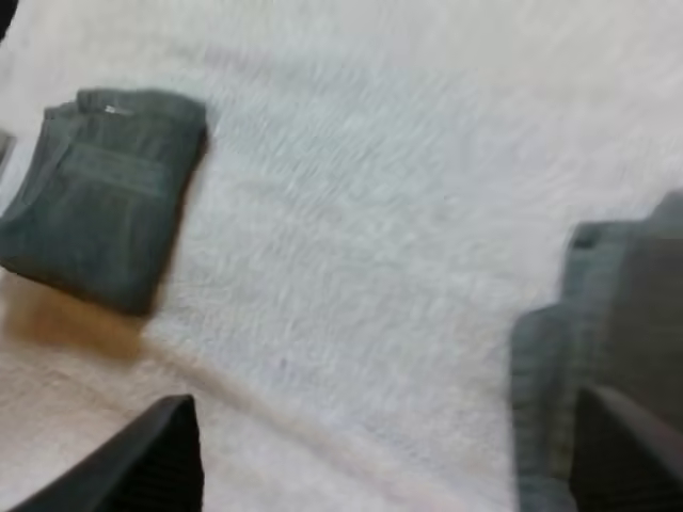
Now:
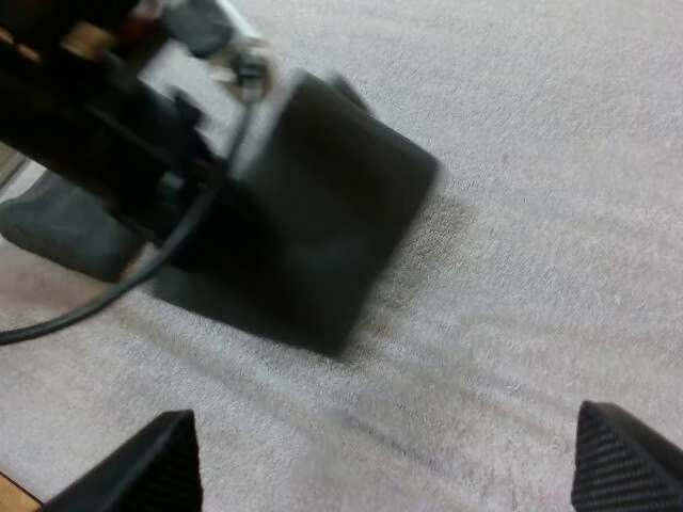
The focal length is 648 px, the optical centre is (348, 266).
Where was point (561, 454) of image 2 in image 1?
out of view
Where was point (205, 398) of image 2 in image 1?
[292, 487]
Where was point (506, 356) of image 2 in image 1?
out of view
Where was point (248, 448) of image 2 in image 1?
out of view
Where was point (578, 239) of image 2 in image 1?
out of view
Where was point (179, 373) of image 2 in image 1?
[250, 451]
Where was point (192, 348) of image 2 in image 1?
[260, 413]
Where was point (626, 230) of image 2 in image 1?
out of view
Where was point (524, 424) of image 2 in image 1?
out of view
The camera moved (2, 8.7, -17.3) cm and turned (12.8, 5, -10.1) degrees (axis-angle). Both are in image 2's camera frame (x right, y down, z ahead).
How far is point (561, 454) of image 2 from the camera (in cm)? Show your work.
In image 1: out of view, so can't triangulate
Estimated depth ≈ 38.9 cm
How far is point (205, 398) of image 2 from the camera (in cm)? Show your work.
In image 1: (292, 487)
Lens distortion: small
Corrected for the turn = (292, 487) rotated by (-12.8, -5, 10.1) degrees = (168, 648)
Shift in y = 648 − 398 = 250 px
Pixels from centre = 648 − 266 = 382 px
Depth = (focal length × move down − pixels from centre × move ahead) ÷ shift = (648 × 8.7 − 382 × (-17.3)) ÷ 250 = (5637.6 − (-6608.6)) ÷ 250 = 12246.2 ÷ 250 = 49.0 cm
